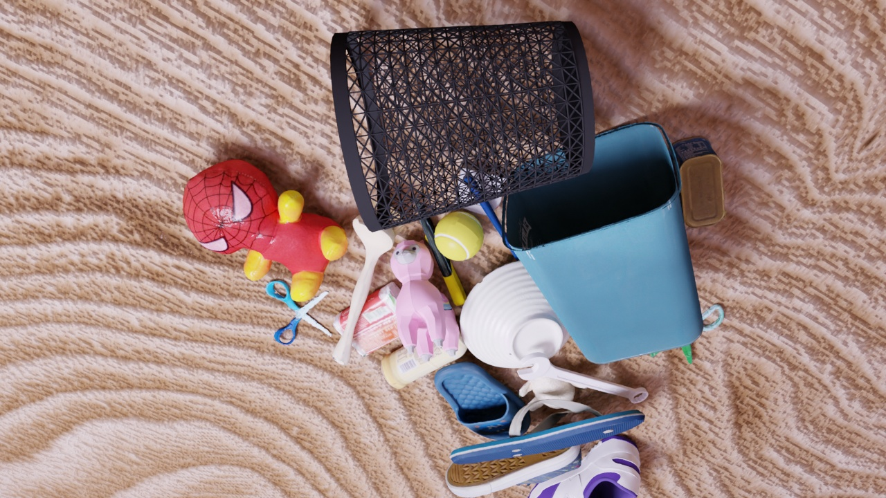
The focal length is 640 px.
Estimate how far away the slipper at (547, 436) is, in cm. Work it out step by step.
Edges: (452, 462), (644, 418)
Physical span parallel to the image plane ≈ 29.7 cm
Span in pixels = √((644 − 452)² + (462 − 418)²) = 197 px
Depth = focal length × physical span ÷ span in pixels = 640 × 29.7 ÷ 197 = 96.5 cm
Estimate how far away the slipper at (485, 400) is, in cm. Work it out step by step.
Edges: (436, 372), (509, 428)
Physical span parallel to the image plane ≈ 14.2 cm
Span in pixels = √((509 − 436)² + (428 − 372)²) = 92 px
Depth = focal length × physical span ÷ span in pixels = 640 × 14.2 ÷ 92 = 98.8 cm
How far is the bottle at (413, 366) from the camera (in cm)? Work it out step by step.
Edges: (384, 377), (462, 337)
Physical span parallel to the image plane ≈ 13.1 cm
Span in pixels = √((462 − 384)² + (377 − 337)²) = 88 px
Depth = focal length × physical span ÷ span in pixels = 640 × 13.1 ÷ 88 = 95.3 cm
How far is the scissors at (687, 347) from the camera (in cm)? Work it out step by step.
Edges: (651, 357), (718, 303)
Physical span parallel to the image plane ≈ 12.4 cm
Span in pixels = √((718 − 651)² + (357 − 303)²) = 86 px
Depth = focal length × physical span ÷ span in pixels = 640 × 12.4 ÷ 86 = 92.3 cm
